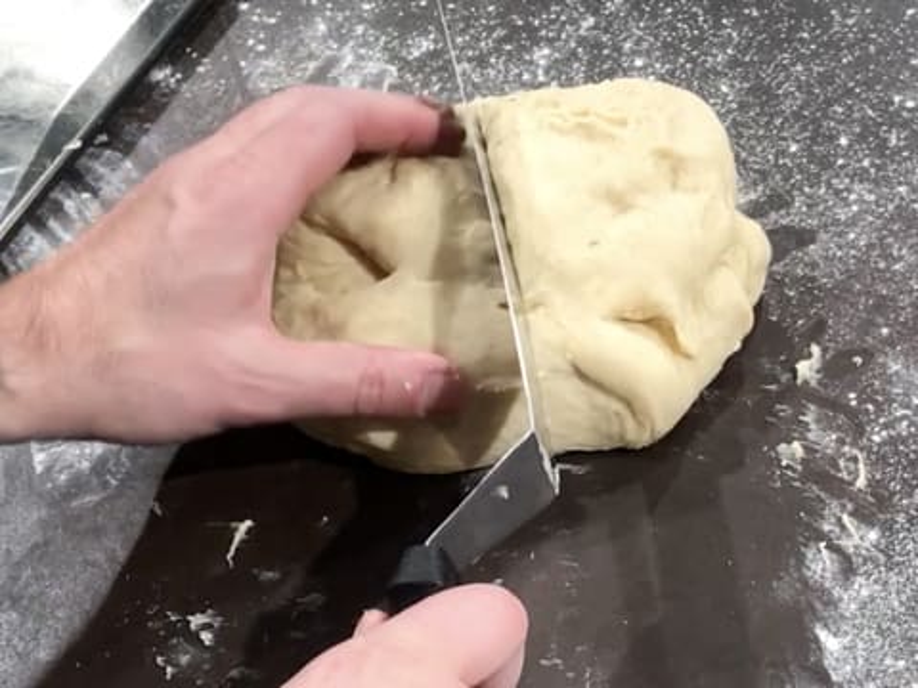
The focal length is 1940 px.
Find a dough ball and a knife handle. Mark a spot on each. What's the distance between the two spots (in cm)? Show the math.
Dough ball: pixel (576, 257), depth ≈ 73.3 cm
Knife handle: pixel (419, 578), depth ≈ 62.2 cm
Offset in the image plane ≈ 12.2 cm
Depth offset = 73.3 - 62.2 = 11.1 cm
Straight-line distance = √(offset in the image plane² + depth offset²) = √(12.2² + 11.1²) = 16.5 cm
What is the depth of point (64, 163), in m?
0.90
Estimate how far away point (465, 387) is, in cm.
72.8
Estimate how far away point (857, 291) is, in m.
0.79
